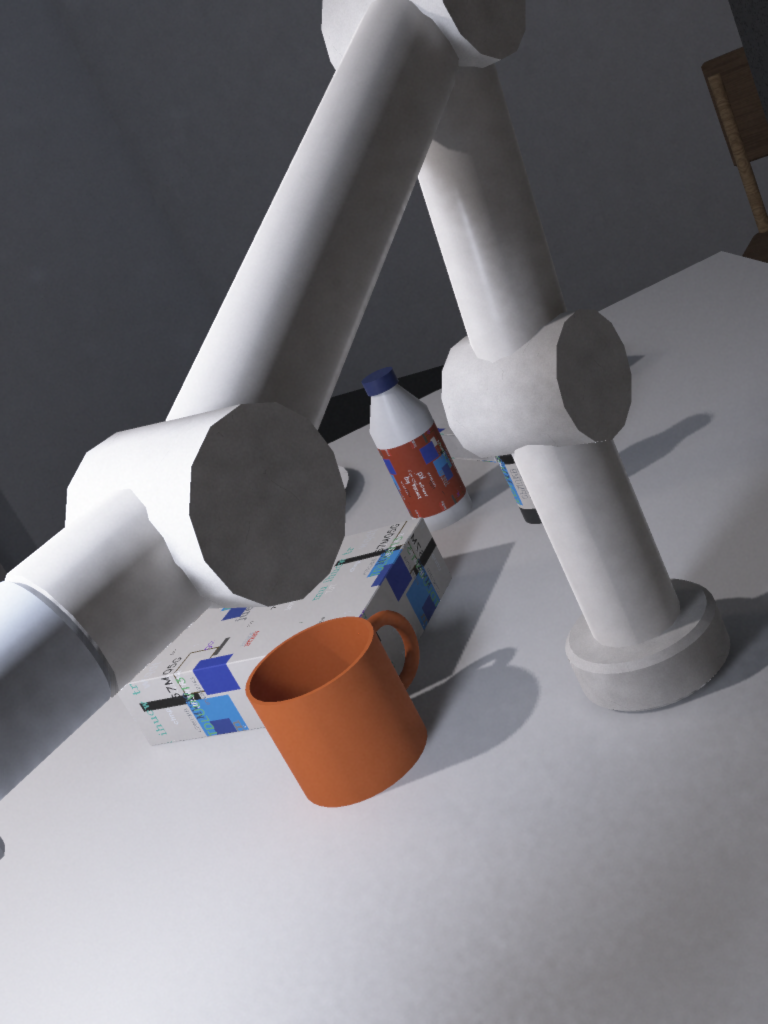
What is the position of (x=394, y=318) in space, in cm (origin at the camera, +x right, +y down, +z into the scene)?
(4.2, -77.8, 452.5)

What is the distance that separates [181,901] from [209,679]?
182 millimetres

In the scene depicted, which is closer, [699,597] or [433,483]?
[699,597]

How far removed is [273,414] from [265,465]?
1.9cm

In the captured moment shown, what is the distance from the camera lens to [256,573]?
380mm

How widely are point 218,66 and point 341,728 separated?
4080mm

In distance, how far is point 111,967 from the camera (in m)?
0.660

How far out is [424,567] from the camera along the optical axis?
87.9 centimetres

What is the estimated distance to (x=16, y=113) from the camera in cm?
422.7

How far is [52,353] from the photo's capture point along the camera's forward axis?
13.712 ft

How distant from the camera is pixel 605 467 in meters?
0.612

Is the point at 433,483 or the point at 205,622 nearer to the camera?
the point at 205,622

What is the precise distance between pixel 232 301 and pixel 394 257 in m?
4.039

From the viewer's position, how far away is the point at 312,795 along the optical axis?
71.0cm

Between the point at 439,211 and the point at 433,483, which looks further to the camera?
the point at 433,483

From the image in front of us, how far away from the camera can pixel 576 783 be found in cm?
62.0

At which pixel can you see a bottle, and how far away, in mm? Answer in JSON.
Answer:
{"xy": [415, 453], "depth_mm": 988}

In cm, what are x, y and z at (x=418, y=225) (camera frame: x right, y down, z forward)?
(13.0, -108.4, 425.7)
